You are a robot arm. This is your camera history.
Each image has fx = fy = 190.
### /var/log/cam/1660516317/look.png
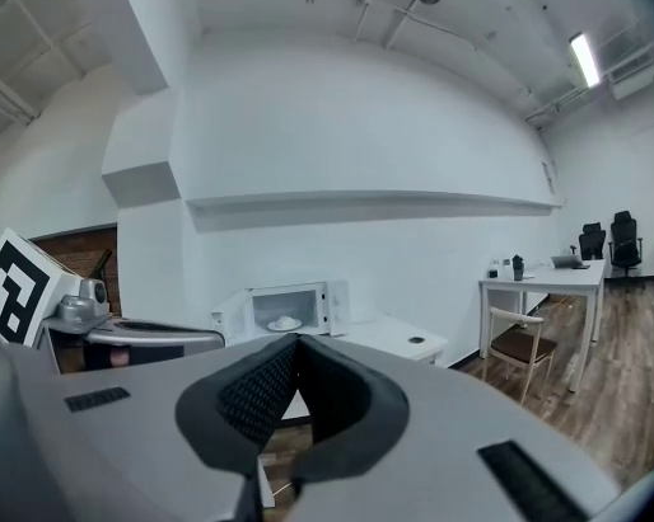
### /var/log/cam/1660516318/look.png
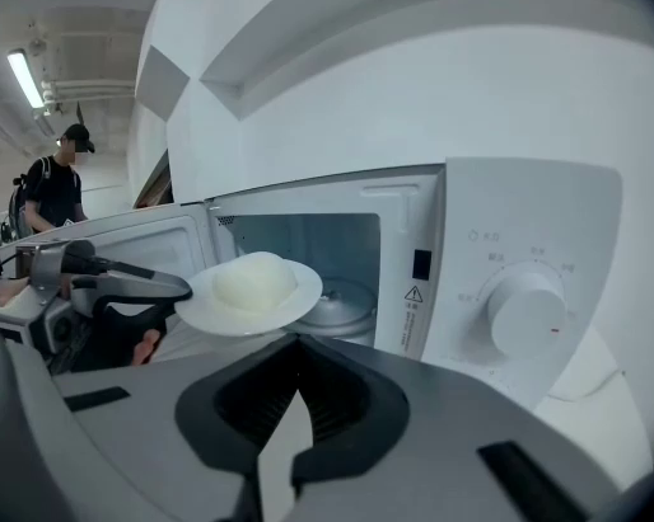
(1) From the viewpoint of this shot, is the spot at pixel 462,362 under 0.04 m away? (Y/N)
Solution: N
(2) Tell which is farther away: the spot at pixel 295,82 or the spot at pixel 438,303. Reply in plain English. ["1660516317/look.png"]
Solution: It's the spot at pixel 438,303.
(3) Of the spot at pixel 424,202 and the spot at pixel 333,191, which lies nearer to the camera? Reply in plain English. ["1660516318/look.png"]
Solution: Pretty sure it's the spot at pixel 424,202.
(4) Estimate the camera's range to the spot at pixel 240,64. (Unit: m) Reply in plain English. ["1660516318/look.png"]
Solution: Roughly 0.384 m.
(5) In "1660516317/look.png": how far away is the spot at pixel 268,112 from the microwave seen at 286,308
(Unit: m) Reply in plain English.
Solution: The distance is about 1.146 m.
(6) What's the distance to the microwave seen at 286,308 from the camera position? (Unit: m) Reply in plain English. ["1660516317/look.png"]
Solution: I'd estimate 1.034 m.
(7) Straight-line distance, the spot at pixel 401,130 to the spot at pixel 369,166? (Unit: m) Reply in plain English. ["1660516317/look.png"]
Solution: The distance is about 0.456 m.
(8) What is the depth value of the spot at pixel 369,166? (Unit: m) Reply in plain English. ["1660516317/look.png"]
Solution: The spot at pixel 369,166 sits about 1.058 m away.
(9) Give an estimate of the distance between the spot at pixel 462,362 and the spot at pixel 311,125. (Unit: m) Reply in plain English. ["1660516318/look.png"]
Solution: Approximately 0.541 m.
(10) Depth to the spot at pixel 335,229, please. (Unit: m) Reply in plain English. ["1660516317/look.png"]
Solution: Estimated at 1.155 m.
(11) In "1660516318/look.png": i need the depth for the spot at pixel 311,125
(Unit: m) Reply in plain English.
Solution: Somewhere near 0.426 m.
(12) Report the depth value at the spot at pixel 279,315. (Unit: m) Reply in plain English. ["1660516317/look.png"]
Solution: I'd say 1.017 m.
